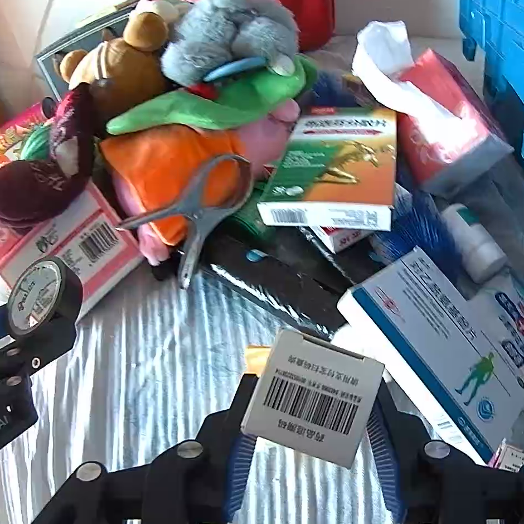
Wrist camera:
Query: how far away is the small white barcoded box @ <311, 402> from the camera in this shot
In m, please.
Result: around 0.081 m
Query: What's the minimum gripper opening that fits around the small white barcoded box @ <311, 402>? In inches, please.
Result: around 1.1 in
